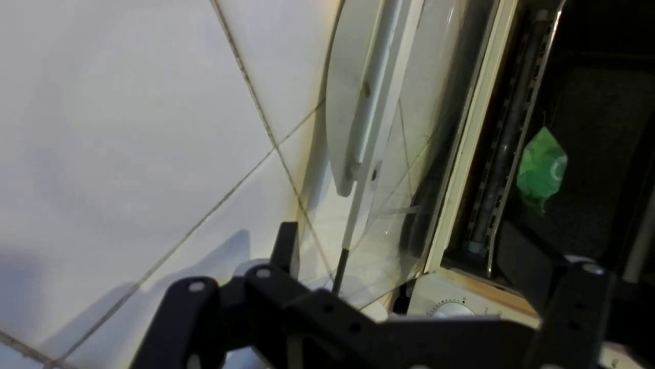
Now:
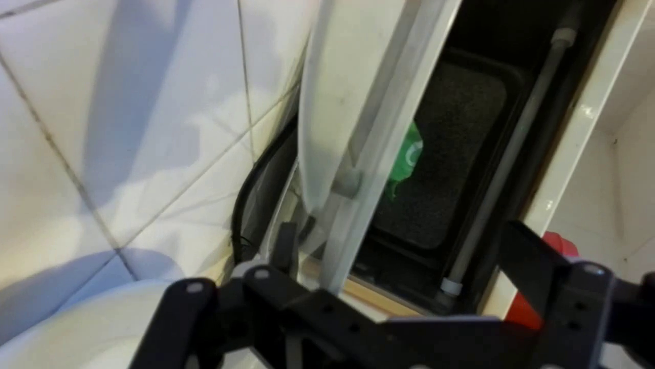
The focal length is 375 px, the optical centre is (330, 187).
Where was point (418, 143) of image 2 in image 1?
[562, 158]
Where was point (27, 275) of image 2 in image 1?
hidden
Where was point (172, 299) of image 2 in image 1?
on the gripper
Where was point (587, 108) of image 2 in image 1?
out of view
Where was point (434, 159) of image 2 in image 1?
[581, 166]
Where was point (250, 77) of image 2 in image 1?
[401, 130]
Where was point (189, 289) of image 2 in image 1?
on the gripper
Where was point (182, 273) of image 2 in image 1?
[364, 293]
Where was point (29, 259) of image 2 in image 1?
hidden
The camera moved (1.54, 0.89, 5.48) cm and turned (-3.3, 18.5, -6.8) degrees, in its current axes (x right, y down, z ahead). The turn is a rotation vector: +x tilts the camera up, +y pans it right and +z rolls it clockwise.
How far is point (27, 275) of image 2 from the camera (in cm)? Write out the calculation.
In image 1: hidden, so can't triangulate
Depth by eye ~ 14.0 cm
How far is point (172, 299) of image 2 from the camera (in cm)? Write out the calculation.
In image 1: it moves with the camera, so can't triangulate
Depth by eye ~ 10.2 cm
